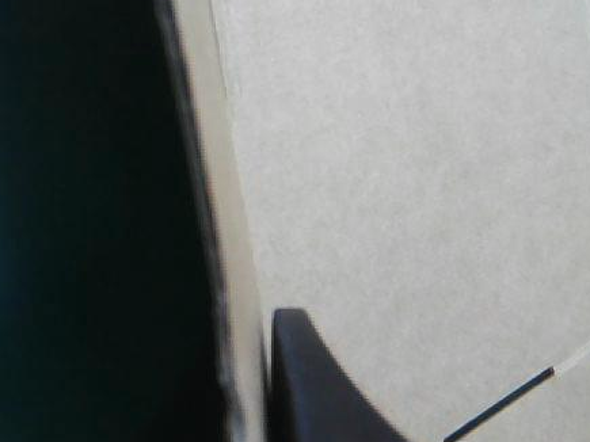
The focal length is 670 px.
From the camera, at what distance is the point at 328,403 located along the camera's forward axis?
0.283ft

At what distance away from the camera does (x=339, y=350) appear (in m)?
0.21

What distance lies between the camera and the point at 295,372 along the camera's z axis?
9.4cm

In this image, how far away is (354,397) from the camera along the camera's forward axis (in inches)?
3.47

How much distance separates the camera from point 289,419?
0.276 ft
